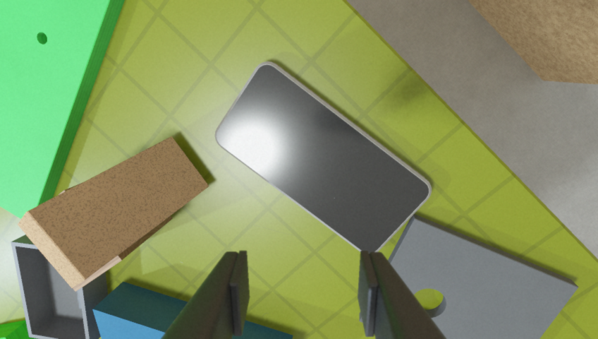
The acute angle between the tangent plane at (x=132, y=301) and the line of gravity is 0°.
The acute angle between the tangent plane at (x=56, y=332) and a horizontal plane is 90°.
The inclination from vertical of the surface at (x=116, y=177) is 22°.
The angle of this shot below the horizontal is 72°.
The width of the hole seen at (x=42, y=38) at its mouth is 0.008 meters.
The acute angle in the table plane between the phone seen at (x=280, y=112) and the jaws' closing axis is 36°.
